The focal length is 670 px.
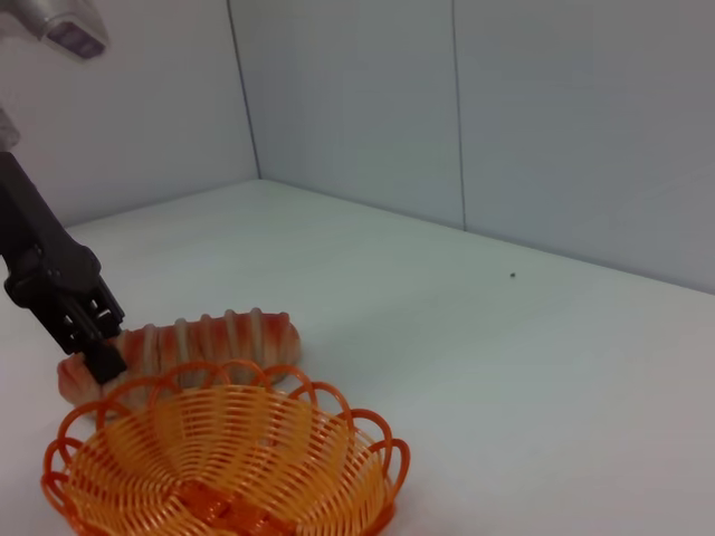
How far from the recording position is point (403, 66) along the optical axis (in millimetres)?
657

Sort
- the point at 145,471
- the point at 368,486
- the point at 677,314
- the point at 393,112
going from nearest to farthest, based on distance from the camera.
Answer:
1. the point at 368,486
2. the point at 145,471
3. the point at 677,314
4. the point at 393,112

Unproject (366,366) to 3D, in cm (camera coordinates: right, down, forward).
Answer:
(0.1, 6.3, 43.6)

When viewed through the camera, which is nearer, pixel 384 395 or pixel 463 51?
pixel 384 395

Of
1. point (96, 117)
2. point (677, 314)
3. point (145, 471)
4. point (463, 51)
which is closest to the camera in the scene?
point (145, 471)

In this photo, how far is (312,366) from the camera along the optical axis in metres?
0.445

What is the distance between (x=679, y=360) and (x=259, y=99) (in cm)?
67.3

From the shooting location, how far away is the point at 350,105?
2.465 ft

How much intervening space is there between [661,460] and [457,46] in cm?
39.8

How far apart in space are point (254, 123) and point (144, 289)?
0.403m

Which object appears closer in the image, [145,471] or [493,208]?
[145,471]

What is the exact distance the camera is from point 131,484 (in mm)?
323

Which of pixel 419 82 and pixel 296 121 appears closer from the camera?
pixel 419 82

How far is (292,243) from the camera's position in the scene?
2.268ft

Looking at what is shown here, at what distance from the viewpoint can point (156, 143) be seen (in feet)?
2.927

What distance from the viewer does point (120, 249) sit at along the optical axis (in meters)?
0.744

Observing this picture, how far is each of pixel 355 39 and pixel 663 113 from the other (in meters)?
0.349

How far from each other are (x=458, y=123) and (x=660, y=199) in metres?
0.204

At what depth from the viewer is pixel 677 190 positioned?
0.471m

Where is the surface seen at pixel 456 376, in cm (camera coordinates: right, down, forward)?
(5.6, 6.5, 41.1)

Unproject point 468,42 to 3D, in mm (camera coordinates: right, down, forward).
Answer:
(88, -193, 580)

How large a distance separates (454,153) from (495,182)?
2.17 inches

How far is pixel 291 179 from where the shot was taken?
3.013 ft
